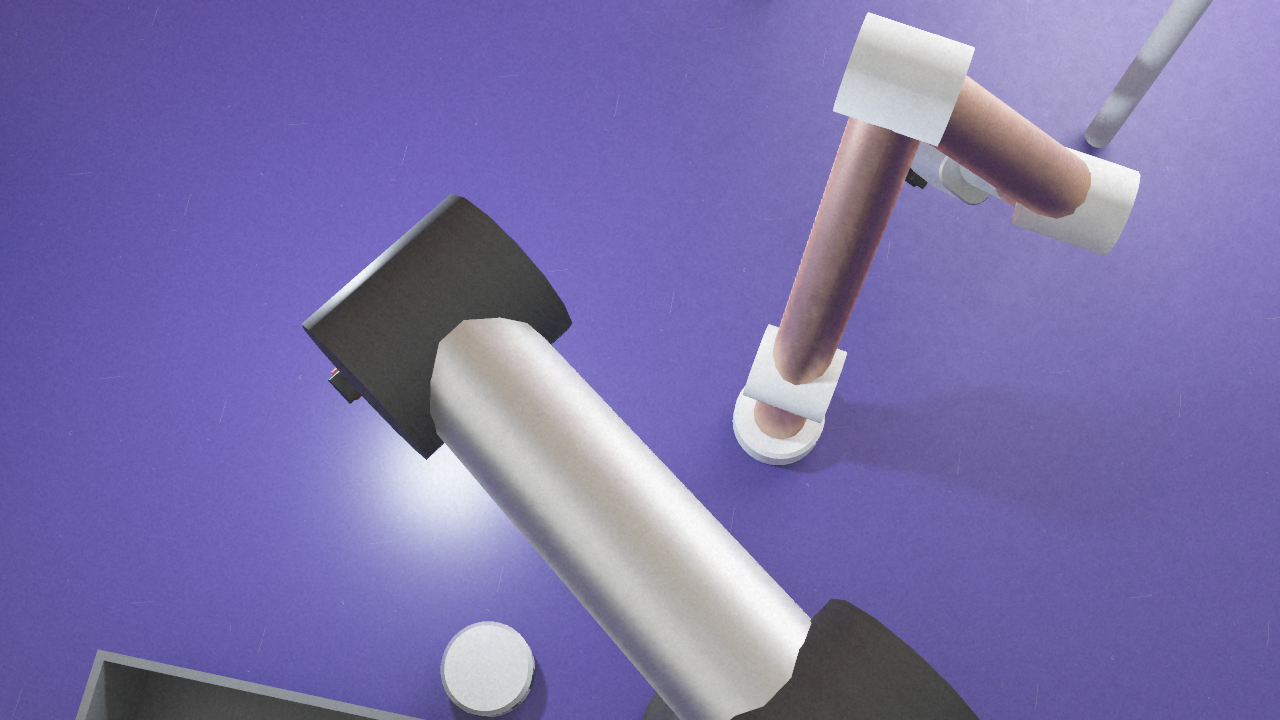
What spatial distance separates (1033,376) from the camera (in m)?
1.369

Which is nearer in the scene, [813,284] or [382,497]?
[813,284]

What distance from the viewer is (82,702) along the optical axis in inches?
45.68

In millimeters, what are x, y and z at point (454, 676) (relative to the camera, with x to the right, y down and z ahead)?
(-169, 289, 1249)

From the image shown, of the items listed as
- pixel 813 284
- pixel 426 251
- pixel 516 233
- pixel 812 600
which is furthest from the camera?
pixel 516 233

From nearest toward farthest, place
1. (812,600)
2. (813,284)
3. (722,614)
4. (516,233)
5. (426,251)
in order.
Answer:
1. (722,614)
2. (426,251)
3. (813,284)
4. (812,600)
5. (516,233)

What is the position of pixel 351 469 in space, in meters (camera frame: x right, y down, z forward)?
(-0.283, 0.108, 1.342)

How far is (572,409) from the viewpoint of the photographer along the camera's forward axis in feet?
2.452

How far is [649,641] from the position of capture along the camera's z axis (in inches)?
27.14

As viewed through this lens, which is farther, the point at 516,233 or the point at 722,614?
the point at 516,233

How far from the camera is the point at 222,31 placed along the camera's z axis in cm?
148.7

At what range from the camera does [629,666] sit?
128.6 centimetres

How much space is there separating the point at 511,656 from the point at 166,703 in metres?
0.327

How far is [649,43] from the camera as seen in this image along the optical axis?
1482 millimetres

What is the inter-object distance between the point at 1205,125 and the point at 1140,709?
616 mm

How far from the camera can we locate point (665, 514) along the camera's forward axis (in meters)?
0.710

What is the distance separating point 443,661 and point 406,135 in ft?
1.819

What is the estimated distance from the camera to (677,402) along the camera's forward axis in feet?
4.468

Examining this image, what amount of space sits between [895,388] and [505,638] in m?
0.455

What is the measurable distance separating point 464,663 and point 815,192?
596mm

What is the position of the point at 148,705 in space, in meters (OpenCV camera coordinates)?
(-0.458, 0.322, 1.273)

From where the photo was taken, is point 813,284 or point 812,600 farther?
point 812,600

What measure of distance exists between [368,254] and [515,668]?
1.488 feet
